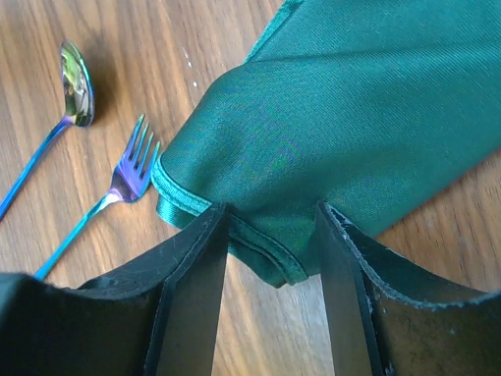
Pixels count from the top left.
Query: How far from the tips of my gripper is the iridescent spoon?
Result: about 12.8 centimeters
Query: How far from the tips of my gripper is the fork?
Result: about 9.1 centimeters
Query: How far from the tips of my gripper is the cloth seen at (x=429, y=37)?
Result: about 8.1 centimeters
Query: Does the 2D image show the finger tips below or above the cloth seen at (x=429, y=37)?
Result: below
